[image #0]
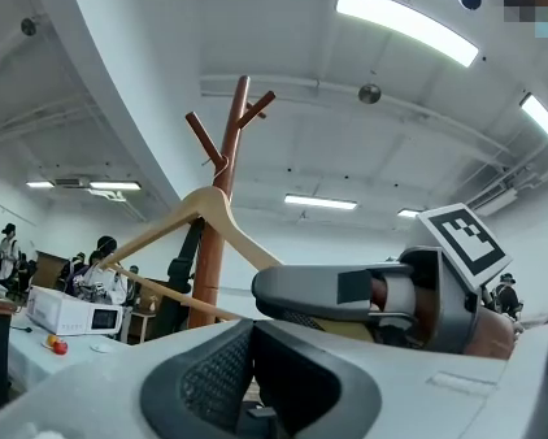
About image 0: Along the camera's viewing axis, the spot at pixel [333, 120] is 2.47 m out.
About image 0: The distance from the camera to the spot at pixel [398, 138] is 2.60 m.
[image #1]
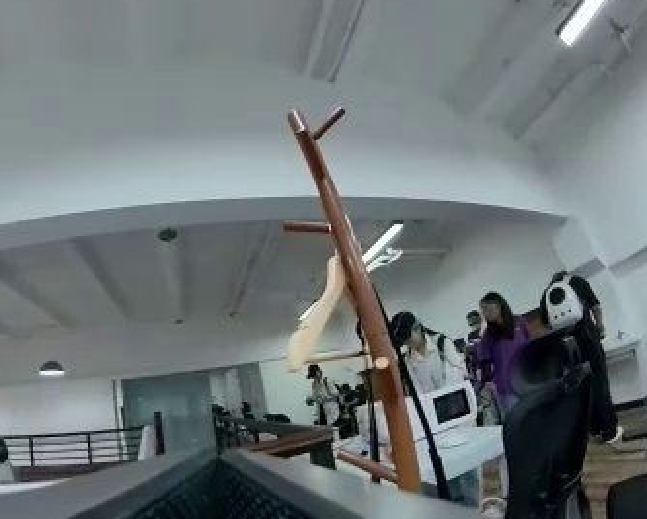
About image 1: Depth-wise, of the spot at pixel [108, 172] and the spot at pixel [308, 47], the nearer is the spot at pixel [108, 172].
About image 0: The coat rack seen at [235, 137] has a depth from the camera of 0.33 m.
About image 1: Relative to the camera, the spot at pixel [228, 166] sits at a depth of 1.56 m.
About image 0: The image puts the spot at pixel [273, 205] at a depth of 4.27 m.
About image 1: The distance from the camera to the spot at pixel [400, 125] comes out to 2.49 m.
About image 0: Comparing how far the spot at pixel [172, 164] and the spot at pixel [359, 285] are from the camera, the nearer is the spot at pixel [359, 285].
